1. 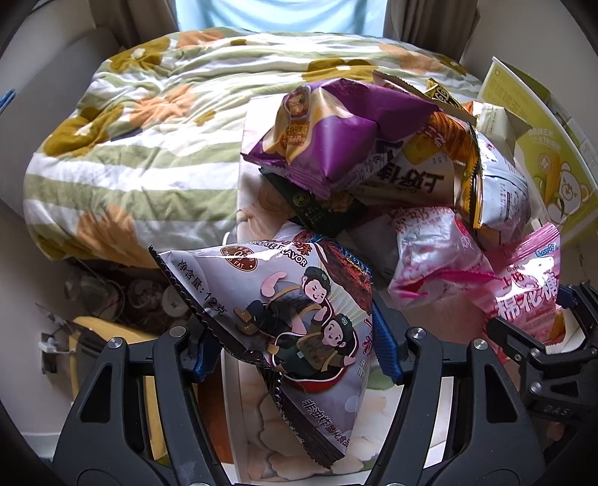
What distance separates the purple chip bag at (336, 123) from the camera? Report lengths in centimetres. 11.3 cm
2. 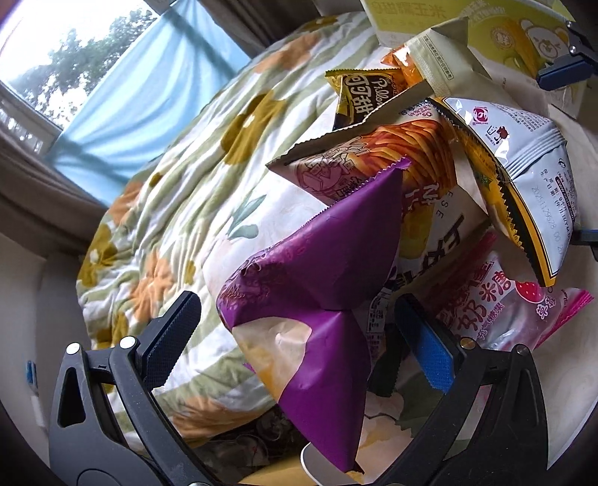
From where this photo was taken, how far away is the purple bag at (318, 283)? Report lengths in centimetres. 7.9 cm
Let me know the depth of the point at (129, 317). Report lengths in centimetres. 56.7 cm
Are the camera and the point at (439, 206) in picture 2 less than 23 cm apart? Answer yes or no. Yes
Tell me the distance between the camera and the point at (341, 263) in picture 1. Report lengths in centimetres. 9.7 cm
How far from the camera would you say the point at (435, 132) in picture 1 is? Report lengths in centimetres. 14.5 cm
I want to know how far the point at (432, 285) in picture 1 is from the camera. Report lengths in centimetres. 13.5 cm
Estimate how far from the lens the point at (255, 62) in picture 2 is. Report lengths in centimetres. 89.6 cm
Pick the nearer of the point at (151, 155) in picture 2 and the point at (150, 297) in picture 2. The point at (150, 297) in picture 2
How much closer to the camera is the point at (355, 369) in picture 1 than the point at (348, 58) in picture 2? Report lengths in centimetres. 51.7 cm
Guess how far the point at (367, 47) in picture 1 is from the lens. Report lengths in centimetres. 70.3 cm
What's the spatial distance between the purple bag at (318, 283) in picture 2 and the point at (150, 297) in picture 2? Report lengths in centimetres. 75.1 cm
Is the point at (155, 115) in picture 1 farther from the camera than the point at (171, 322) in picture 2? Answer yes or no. Yes
